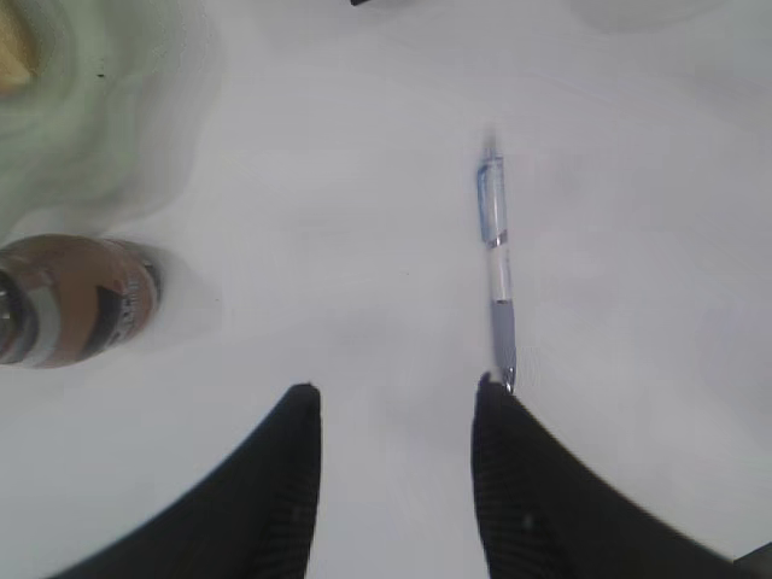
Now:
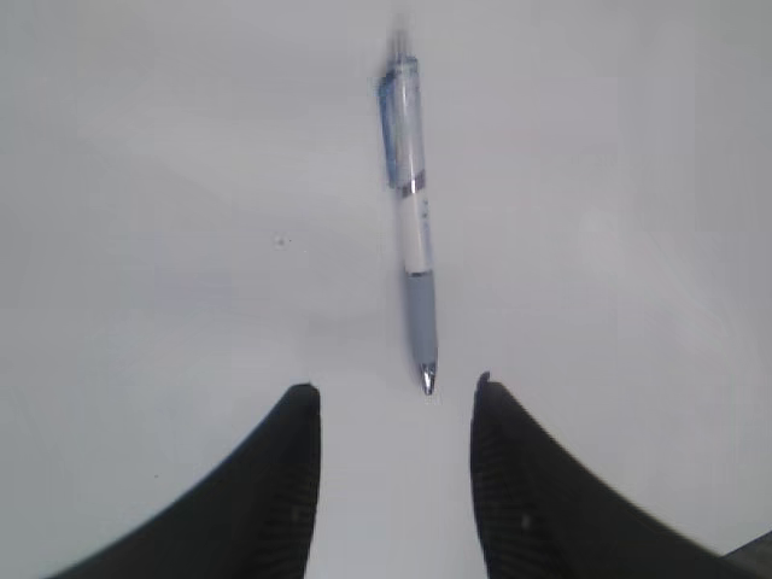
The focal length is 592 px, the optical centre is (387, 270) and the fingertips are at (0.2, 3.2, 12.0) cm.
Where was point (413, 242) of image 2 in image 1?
[497, 279]
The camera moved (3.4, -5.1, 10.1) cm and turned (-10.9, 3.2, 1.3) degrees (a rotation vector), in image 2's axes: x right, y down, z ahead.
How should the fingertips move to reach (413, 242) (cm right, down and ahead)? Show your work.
Same point in image 1: (497, 279)
Lens distortion: small
Corrected for the turn = (497, 279) rotated by (10.9, -3.2, -1.3) degrees = (463, 164)
Disparity in y = 164 - 242 = -78 px
Pixels from centre = 164 - 270 = -106 px
Depth = (focal length * move down - pixels from centre * move ahead) / disparity = (592 * (-5.1) - (-106) * 10.1) / (-78) = (-3019.2 - (-1070.6)) / (-78) = -1948.6 / (-78) = 25.0 cm
Right of the camera = (x - centre x) * depth / focal length = (413 - 387) * 25.0 / 592 = 1.1 cm
Down from the camera = (y - centre y) * depth / focal length = (242 - 270) * 25.0 / 592 = -1.2 cm
Offset = (right, down, depth) - fingertips = (1.1, -1.2, 25.0) - (0.2, 3.2, 12.0) = (0.9, -4.4, 13.0) cm
Between the fingers? no
